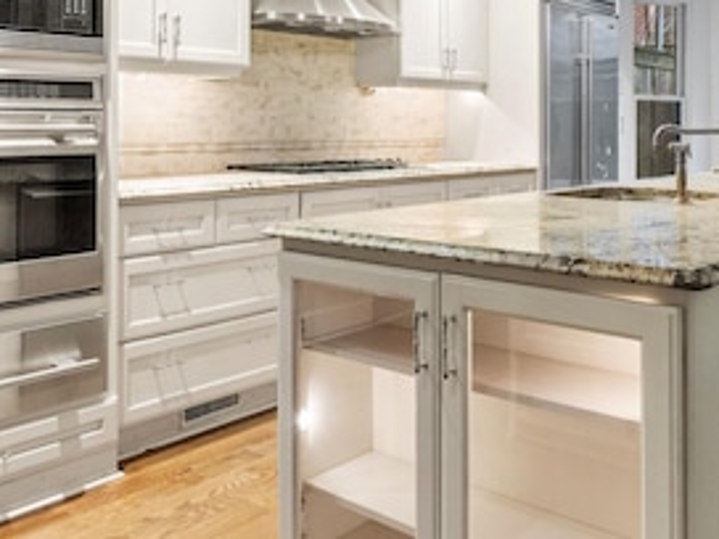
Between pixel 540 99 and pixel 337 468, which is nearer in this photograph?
pixel 337 468

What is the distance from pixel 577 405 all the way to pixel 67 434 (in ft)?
6.03

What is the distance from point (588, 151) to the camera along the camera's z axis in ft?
17.4

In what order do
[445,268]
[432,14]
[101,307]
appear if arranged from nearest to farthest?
1. [445,268]
2. [101,307]
3. [432,14]

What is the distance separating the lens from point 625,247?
4.91ft

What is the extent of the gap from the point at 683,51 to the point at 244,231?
5.43 meters

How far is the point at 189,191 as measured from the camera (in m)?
3.05

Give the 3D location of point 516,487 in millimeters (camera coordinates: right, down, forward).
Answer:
(341, 459, 1876)

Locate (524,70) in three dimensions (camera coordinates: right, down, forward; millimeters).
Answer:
(1002, -1212, 4915)

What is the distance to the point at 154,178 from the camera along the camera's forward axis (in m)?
3.68

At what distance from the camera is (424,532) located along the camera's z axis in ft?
5.75

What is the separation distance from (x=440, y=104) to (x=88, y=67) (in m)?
3.01

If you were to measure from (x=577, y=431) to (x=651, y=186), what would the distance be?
1.39m

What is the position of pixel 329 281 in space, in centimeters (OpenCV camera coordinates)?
(-6, 2, 184)

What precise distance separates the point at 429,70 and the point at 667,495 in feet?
11.8

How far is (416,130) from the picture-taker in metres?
5.21

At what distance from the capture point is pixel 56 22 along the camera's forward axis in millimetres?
2593

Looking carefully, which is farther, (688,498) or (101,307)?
(101,307)

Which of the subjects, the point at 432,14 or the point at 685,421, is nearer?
the point at 685,421

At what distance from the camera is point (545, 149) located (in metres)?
4.98

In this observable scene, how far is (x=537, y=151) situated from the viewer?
16.2ft

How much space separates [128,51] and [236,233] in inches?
32.4

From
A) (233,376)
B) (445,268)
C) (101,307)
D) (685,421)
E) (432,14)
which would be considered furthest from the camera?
(432,14)
